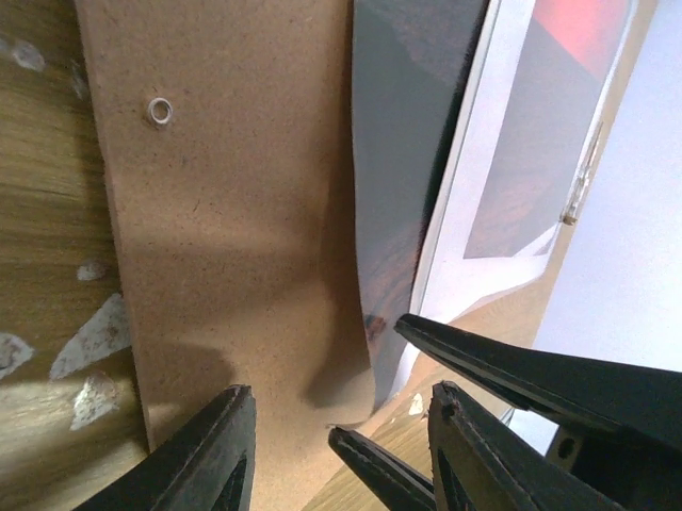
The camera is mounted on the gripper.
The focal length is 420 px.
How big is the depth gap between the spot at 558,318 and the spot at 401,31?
About 0.582 m.
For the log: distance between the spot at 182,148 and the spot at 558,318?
Somewhere around 0.743 m.
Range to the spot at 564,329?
The spot at 564,329 sits about 0.686 m away.
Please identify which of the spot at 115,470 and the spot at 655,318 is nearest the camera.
It's the spot at 115,470.
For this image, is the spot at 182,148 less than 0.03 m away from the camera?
No
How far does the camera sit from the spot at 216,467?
Somewhere near 0.073 m.
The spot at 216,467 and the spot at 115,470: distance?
Roughly 0.028 m in a straight line.
